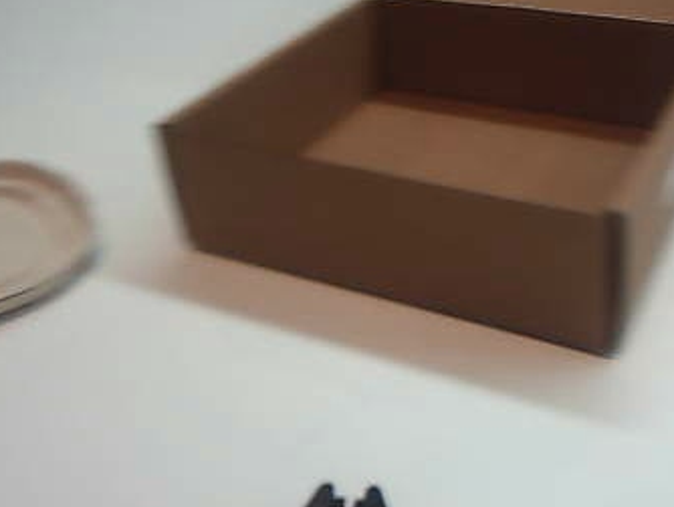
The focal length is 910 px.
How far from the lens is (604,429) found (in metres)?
0.31

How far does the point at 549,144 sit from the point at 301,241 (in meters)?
0.16

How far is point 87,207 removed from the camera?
0.45 metres

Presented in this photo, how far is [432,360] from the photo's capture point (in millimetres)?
349

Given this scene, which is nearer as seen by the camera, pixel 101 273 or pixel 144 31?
pixel 101 273

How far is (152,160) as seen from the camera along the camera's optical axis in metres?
0.51

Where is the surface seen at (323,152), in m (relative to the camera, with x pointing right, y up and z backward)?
(-0.007, 0.054, -0.494)

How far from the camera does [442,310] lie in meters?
0.37

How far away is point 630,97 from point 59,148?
0.32 metres

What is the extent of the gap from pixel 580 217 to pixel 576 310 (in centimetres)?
4.2

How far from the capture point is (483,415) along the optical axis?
323 millimetres

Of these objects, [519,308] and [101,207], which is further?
[101,207]

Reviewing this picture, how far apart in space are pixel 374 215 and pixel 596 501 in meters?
0.13

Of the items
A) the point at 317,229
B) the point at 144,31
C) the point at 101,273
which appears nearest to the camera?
the point at 317,229

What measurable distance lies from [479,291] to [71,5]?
0.51 metres

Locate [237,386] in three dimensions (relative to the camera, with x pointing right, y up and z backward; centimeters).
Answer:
(-3.6, -4.9, -35.2)

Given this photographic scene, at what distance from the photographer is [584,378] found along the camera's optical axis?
0.33 metres

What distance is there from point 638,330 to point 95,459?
0.20m

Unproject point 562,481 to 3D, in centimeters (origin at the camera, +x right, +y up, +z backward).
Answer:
(7.2, -7.2, -29.5)

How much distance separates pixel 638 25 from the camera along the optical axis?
0.44m

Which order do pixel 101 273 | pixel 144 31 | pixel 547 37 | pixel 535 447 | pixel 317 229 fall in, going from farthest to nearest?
pixel 144 31 → pixel 547 37 → pixel 101 273 → pixel 317 229 → pixel 535 447

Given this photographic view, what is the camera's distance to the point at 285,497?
1.002ft

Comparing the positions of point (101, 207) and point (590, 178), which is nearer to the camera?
point (590, 178)
